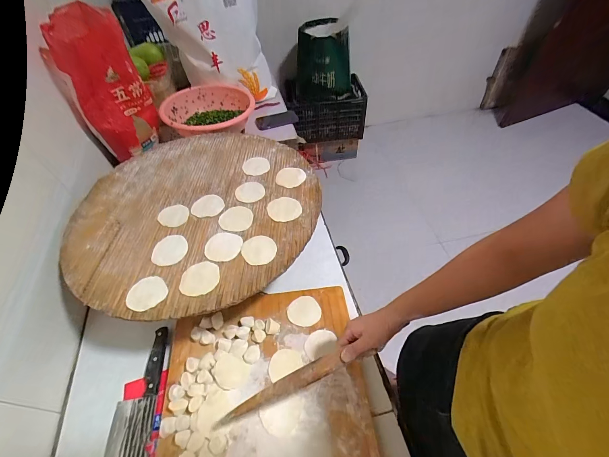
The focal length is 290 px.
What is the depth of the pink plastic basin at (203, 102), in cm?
97.3
